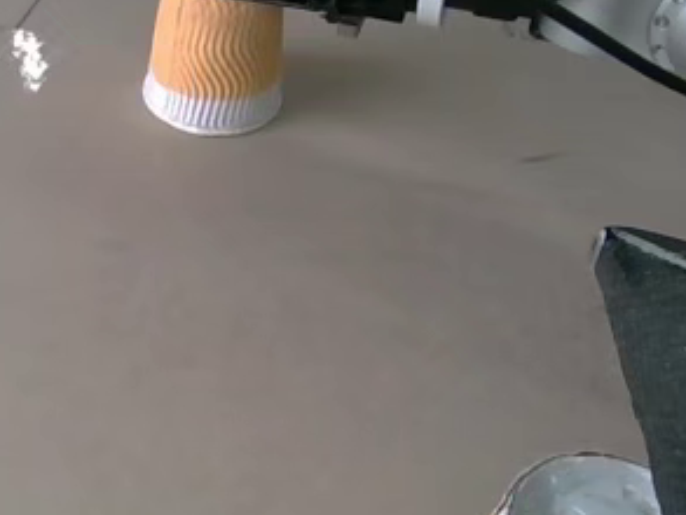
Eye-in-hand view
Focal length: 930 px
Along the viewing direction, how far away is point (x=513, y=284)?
0.396 meters
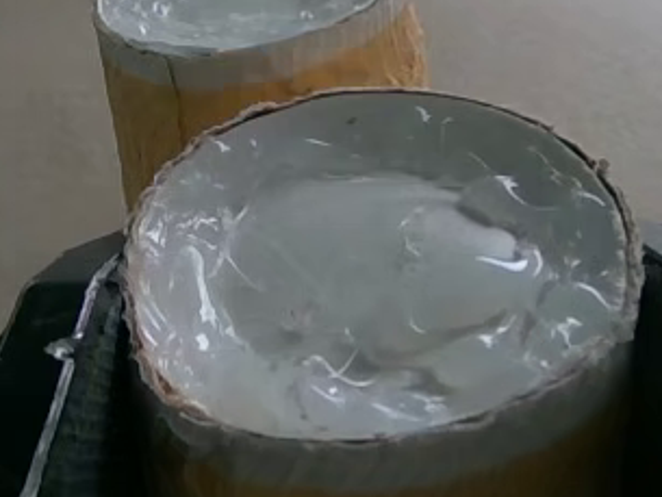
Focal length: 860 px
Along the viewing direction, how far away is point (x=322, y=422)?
0.070 meters
